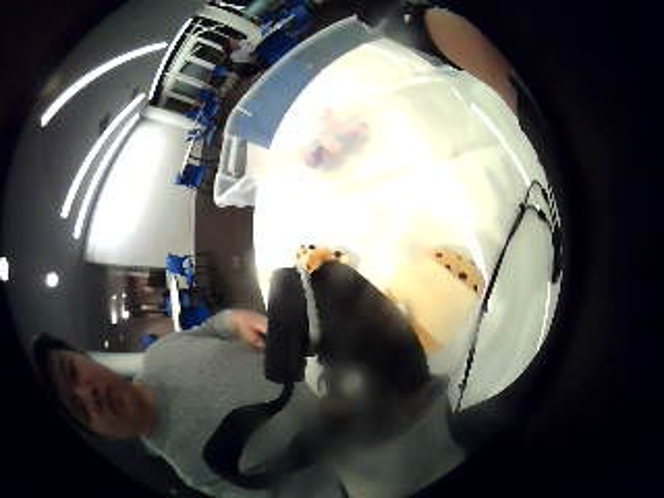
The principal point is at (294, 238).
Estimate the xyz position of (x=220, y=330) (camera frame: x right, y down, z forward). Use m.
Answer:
(-0.226, 0.286, 0.423)

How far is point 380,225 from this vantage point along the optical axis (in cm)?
24.3

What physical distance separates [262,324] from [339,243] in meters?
0.269

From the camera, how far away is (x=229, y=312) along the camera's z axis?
1.520ft

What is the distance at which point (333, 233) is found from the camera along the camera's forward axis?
0.986ft

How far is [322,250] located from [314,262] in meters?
0.028

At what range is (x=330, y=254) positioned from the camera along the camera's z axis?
0.275 metres

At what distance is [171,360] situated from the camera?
24.4 cm

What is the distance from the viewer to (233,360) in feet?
0.991

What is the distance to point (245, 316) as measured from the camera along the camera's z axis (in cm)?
40.4

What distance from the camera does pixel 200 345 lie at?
32.0 centimetres

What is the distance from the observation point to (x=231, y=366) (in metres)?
0.280

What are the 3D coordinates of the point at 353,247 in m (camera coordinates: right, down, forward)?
(0.103, 0.017, 0.270)

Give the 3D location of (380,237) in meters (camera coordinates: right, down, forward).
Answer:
(0.139, -0.001, 0.241)
